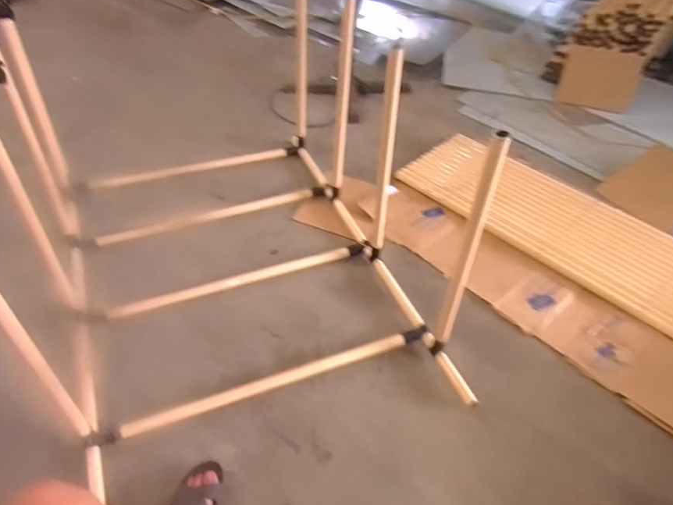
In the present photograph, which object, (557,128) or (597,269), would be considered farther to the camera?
(557,128)

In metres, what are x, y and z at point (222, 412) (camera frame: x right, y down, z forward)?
(-0.264, 0.368, 1.048)

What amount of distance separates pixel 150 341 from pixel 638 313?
4.230 feet

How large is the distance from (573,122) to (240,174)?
1.404m

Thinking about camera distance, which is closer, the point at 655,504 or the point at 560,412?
the point at 655,504

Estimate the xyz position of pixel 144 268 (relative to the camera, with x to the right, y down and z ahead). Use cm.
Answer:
(-53.7, 4.5, 126.0)

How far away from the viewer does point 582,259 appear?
148.4 cm

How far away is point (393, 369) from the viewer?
1167 millimetres

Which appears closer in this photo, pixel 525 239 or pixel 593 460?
pixel 593 460

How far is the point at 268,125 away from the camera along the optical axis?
2.140 metres

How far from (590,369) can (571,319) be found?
5.79 inches

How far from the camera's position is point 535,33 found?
257.5cm

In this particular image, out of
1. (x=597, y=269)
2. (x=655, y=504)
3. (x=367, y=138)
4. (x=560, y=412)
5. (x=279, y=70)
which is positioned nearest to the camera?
(x=655, y=504)

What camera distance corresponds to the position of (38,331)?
1485mm

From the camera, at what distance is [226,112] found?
7.105ft

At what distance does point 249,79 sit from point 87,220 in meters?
0.954

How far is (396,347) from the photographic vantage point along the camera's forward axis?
1.201m

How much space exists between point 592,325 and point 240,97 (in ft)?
5.396

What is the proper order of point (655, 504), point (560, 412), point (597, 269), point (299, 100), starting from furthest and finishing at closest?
point (299, 100), point (597, 269), point (560, 412), point (655, 504)

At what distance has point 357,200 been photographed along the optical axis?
1.553 meters

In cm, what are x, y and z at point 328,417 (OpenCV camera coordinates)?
(-2.2, 38.2, 107.7)

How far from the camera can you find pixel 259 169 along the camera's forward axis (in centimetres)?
177.6

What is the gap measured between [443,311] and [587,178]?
3.178 feet
